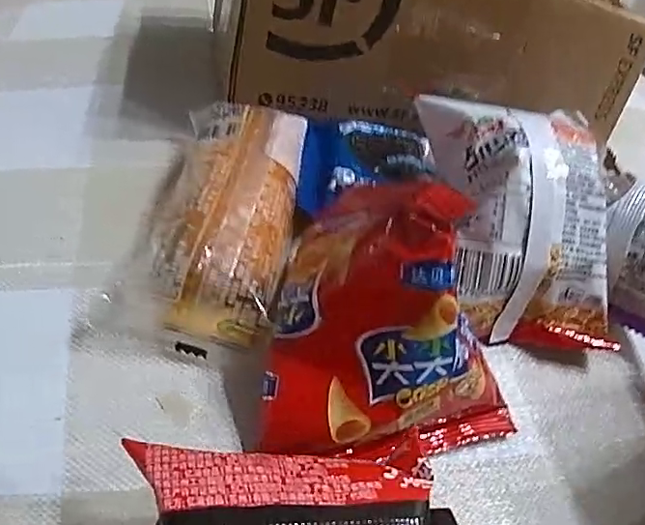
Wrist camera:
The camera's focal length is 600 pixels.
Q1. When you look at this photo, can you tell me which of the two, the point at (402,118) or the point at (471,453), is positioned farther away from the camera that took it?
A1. the point at (402,118)

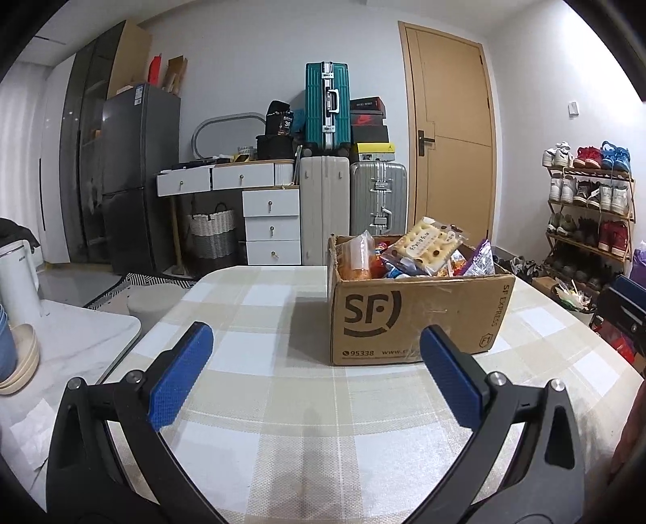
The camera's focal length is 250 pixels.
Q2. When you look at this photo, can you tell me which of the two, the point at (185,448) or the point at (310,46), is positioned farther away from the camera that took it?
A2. the point at (310,46)

